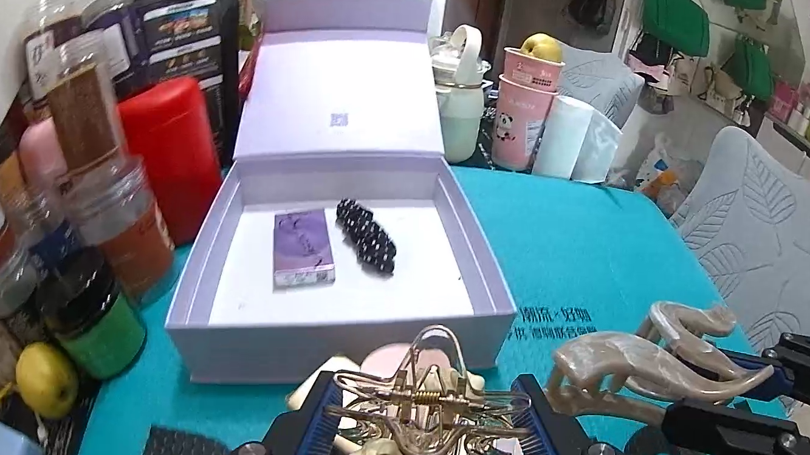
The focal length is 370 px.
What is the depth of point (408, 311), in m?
0.295
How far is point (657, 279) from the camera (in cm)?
36.8
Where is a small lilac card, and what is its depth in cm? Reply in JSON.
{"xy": [301, 237], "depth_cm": 31.9}
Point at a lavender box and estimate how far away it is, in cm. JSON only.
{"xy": [341, 106], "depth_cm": 37.4}
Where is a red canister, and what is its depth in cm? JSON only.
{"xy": [166, 123], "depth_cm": 24.5}
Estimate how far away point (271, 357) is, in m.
0.217
